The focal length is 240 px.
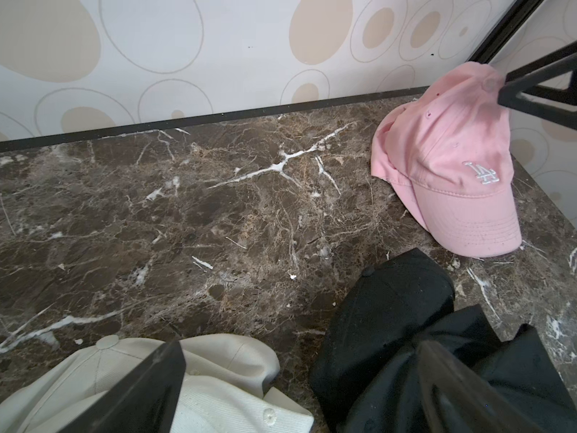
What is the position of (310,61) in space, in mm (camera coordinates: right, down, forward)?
(37, -241, 401)

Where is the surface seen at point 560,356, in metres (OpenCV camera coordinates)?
(0.369, 0.177, 0.311)

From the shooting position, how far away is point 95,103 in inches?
12.80

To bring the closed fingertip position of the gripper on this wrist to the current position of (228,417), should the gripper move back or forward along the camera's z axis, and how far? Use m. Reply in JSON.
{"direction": "forward", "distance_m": 0.058}

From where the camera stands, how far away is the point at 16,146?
299mm

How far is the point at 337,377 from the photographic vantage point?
0.658 ft

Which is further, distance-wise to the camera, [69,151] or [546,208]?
[546,208]

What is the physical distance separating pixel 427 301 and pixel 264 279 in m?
0.169

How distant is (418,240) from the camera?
347mm

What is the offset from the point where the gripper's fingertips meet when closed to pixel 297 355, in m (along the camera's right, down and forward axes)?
(0.006, 0.087, 0.159)

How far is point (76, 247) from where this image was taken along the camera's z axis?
260 mm

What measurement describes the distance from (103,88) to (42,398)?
311mm

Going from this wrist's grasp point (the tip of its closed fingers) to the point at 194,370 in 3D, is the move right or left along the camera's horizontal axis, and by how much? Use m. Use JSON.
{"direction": "left", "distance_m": 0.079}

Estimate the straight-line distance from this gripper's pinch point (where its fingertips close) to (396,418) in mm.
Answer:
132

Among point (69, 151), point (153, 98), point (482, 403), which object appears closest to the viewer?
point (482, 403)

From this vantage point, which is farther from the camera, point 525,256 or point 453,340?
point 525,256

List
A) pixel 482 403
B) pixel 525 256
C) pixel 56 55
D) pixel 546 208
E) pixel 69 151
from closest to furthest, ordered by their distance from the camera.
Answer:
pixel 482 403 → pixel 56 55 → pixel 69 151 → pixel 525 256 → pixel 546 208

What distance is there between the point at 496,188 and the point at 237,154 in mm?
350

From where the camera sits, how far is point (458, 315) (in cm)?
21.5

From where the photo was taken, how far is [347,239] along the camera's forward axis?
0.325 m

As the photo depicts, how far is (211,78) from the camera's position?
362 millimetres

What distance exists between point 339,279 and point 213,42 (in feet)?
1.086

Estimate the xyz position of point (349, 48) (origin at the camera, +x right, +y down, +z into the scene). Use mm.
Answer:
(106, -269, 409)

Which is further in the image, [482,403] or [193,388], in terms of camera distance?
[193,388]

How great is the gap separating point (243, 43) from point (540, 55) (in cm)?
59.1

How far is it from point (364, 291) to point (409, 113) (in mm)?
245

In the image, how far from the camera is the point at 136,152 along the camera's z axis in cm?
32.0
